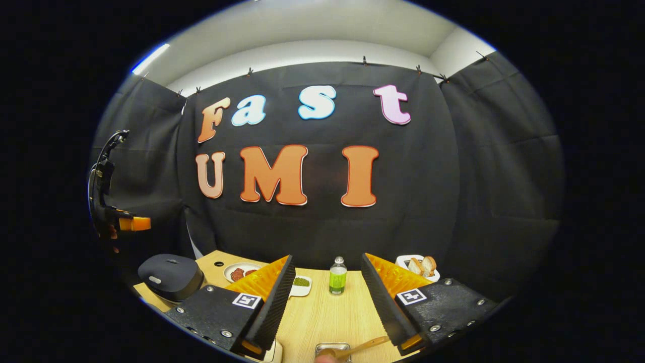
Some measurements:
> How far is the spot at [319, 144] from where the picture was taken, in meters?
I'd say 0.71 m.
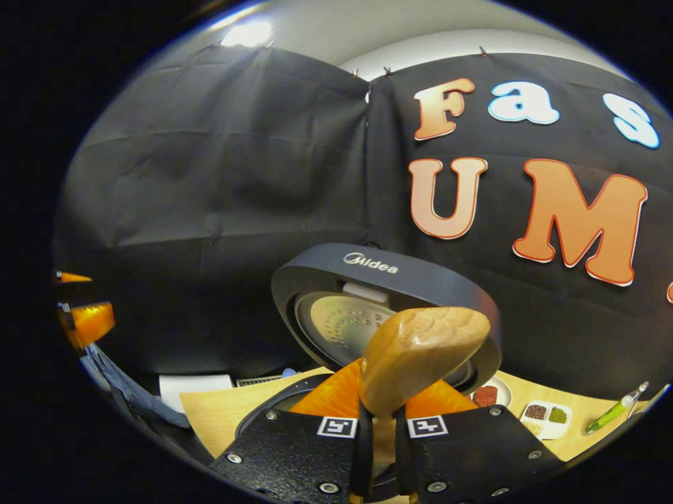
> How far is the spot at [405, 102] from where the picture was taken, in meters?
I'd say 0.64 m.
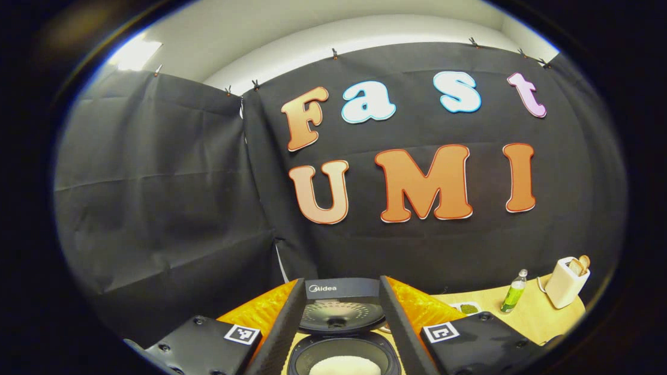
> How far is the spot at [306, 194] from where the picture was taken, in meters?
I'd say 0.92 m.
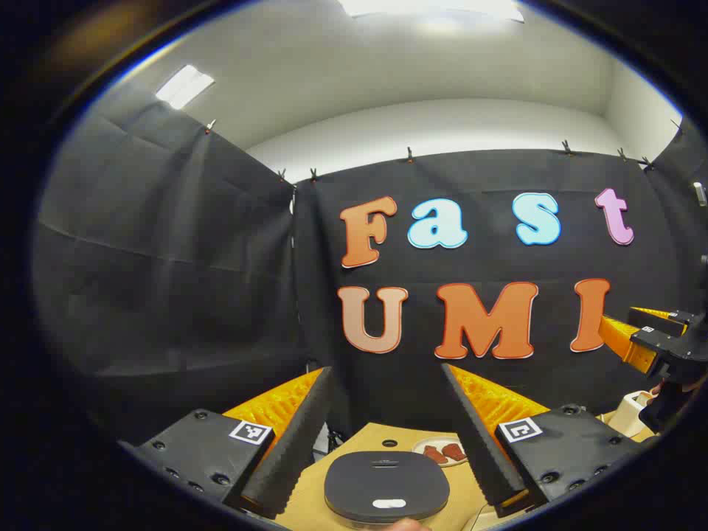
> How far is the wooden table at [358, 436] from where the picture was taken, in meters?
I'd say 0.68 m.
